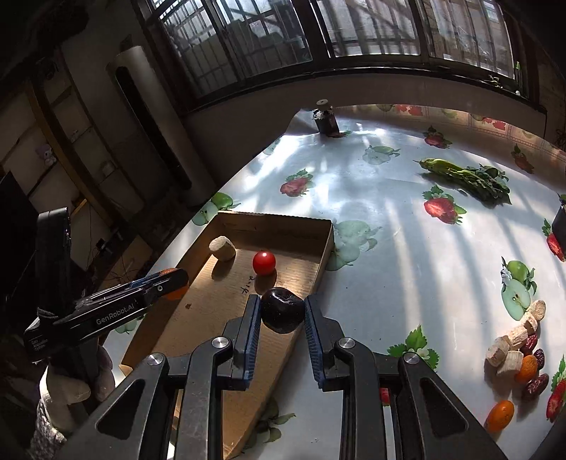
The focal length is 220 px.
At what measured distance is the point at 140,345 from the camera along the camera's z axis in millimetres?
240

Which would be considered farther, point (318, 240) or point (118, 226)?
point (118, 226)

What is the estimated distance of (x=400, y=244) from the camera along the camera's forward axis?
9.73 inches

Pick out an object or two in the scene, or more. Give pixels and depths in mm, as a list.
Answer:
- dark fruit [282,310]: 113 mm

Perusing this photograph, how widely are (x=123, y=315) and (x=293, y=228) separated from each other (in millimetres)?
234

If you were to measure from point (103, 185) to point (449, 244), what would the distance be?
2.083 meters

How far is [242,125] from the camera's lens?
1440mm

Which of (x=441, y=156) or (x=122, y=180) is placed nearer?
(x=441, y=156)

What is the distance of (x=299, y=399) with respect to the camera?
172 mm

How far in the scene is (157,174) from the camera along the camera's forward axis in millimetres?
1647

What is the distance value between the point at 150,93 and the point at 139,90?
0.366 feet

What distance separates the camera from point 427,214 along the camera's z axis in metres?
0.260

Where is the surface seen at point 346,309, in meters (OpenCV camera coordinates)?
(0.072, 0.071, 0.221)

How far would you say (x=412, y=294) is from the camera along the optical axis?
0.202 metres

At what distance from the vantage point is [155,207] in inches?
52.29

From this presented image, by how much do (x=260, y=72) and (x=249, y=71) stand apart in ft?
0.290

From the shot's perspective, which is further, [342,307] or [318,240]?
[318,240]

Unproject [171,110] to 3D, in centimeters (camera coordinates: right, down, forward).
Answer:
(-91.1, -113.2, 141.0)
